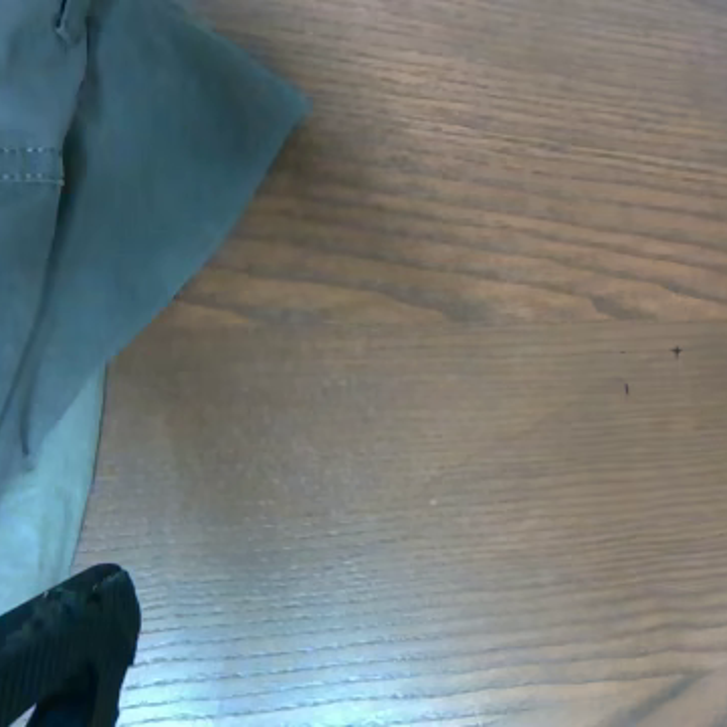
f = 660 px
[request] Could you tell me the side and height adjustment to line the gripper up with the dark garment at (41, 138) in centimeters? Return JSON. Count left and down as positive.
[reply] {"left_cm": 12.1, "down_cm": -4.7}
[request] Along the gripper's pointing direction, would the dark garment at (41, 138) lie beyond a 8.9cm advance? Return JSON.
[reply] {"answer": true}
